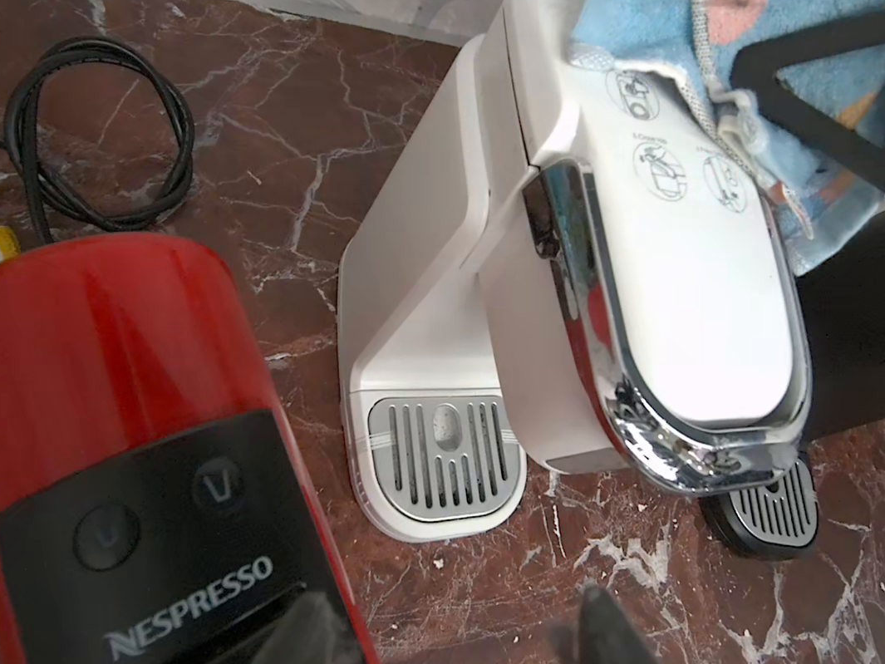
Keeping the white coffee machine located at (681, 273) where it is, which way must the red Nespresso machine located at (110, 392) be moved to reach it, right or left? Right
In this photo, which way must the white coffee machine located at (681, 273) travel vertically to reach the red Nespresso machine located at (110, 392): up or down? Down
